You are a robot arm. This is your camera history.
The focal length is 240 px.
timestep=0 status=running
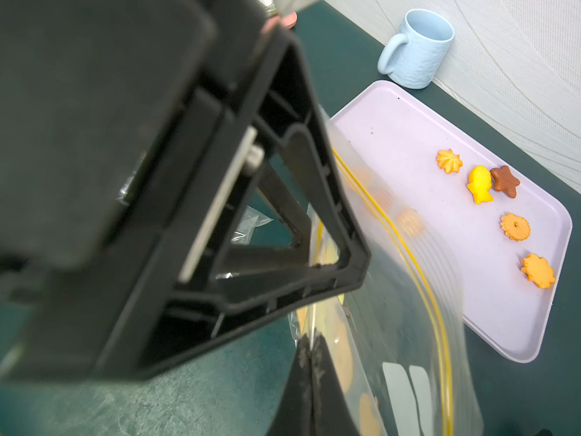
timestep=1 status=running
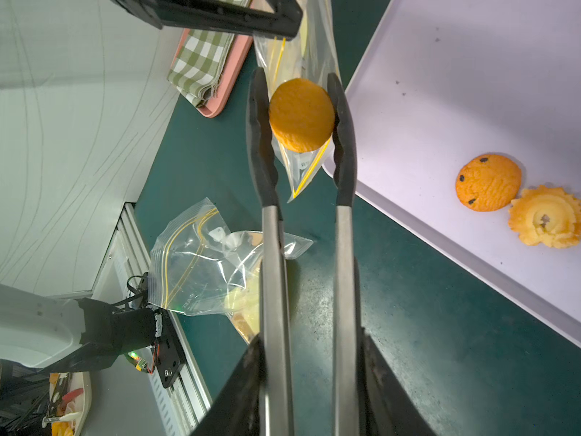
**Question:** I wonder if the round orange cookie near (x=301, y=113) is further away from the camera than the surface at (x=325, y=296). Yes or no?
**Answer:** no

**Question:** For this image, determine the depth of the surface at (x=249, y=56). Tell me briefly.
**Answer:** It's about 40.2 cm away.

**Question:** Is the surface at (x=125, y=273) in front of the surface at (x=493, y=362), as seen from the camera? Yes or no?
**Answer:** no

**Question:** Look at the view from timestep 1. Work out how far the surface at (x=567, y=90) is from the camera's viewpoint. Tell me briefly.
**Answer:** Depth: 15.9 cm.

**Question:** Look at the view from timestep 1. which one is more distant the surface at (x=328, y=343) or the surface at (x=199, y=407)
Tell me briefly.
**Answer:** The surface at (x=199, y=407).

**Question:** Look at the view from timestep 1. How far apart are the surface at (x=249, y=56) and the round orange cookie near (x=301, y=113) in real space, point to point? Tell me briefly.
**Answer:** Roughly 36.2 cm in a straight line.

